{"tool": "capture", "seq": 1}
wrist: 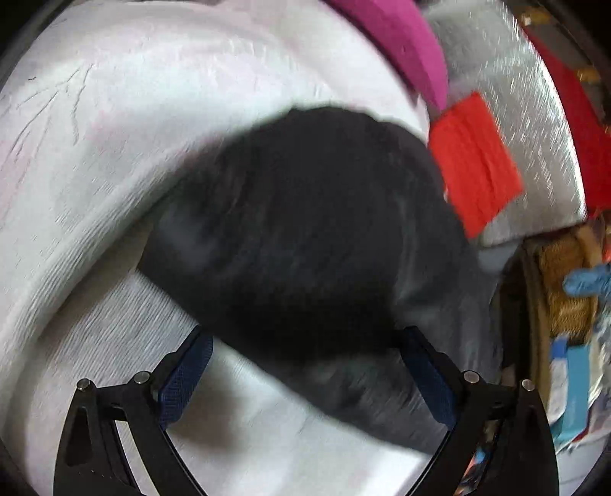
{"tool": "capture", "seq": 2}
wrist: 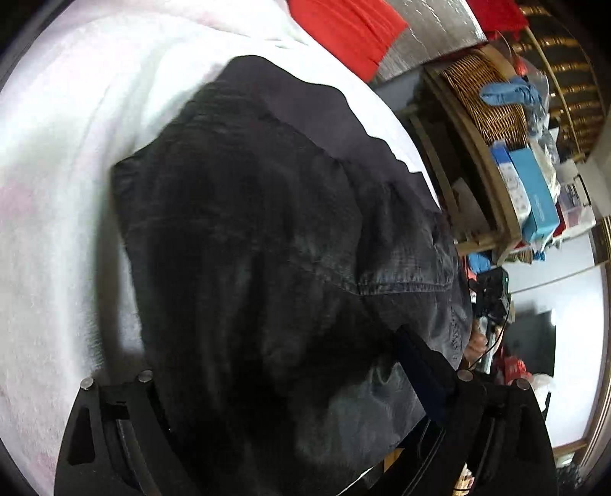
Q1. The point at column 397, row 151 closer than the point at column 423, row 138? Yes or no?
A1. Yes

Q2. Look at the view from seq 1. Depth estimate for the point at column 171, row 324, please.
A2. 0.10 meters

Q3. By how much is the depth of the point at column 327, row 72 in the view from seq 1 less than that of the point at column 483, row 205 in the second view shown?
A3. 0.43 meters

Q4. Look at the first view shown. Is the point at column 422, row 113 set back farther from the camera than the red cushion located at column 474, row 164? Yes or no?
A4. No

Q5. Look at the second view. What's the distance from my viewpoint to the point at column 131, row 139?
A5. 0.09 meters

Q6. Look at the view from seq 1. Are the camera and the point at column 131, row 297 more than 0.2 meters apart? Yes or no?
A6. No

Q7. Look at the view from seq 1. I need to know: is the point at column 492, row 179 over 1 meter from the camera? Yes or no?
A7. No

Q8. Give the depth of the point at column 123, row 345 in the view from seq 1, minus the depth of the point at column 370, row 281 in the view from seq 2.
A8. -0.04 meters

